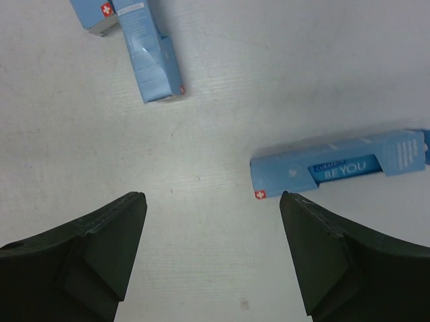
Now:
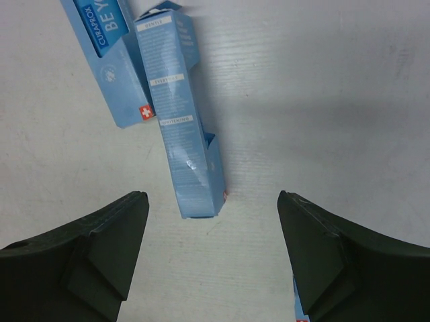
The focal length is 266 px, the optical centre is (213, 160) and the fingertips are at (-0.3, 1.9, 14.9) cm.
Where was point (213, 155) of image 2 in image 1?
[166, 48]
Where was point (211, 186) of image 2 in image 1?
[167, 71]
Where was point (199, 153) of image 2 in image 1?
[152, 36]
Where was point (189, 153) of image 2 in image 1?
[143, 37]
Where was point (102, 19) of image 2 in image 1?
out of view
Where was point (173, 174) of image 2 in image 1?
[133, 60]
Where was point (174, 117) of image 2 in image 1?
[129, 5]
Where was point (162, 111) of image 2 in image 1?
[119, 2]
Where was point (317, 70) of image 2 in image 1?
out of view
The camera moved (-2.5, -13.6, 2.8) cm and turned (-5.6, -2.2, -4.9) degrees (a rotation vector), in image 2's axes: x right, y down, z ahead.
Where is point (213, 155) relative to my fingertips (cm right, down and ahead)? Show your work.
Match in image 1: (166, 48)
Lens distortion: small
Corrected for the turn = (166, 48) rotated by (5.6, 2.2, 4.9) degrees = (186, 13)
Shift in y = 13 - 155 = -142 px
Pixels from centre = 13 - 160 = -147 px
Depth = (focal length * move down - pixels from centre * move ahead) / shift = (266 * (-13.6) - (-147) * 2.8) / (-142) = (-3617.6 - (-411.6)) / (-142) = -3206 / (-142) = 22.6 cm
Right of the camera = (x - centre x) * depth / focal length = (213 - 213) * 22.6 / 266 = 0.0 cm
Down from the camera = (y - centre y) * depth / focal length = (155 - 160) * 22.6 / 266 = -0.4 cm
From the fingertips = (right, down, depth) - fingertips = (0.0, -0.4, 22.6) - (-0.3, 1.9, 14.9) = (0.3, -2.3, 7.7) cm
If I closed now, would that point be between the fingertips? no
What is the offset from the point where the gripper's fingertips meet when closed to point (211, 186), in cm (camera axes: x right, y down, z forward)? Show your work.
Match in image 1: (167, 71)
Lens distortion: small
Corrected for the turn = (167, 71) rotated by (5.6, 2.2, 4.9) degrees = (185, 38)
Shift in y = 38 - 186 = -148 px
Pixels from centre = 38 - 160 = -122 px
Depth = (focal length * move down - pixels from centre * move ahead) / shift = (266 * (-13.6) - (-122) * 2.8) / (-148) = (-3617.6 - (-341.6)) / (-148) = -3276 / (-148) = 22.1 cm
Right of the camera = (x - centre x) * depth / focal length = (211 - 213) * 22.1 / 266 = -0.2 cm
Down from the camera = (y - centre y) * depth / focal length = (186 - 160) * 22.1 / 266 = 2.2 cm
From the fingertips = (right, down, depth) - fingertips = (-0.2, 2.2, 22.1) - (-0.3, 1.9, 14.9) = (0.1, 0.3, 7.2) cm
If I closed now, would that point be between the fingertips? no
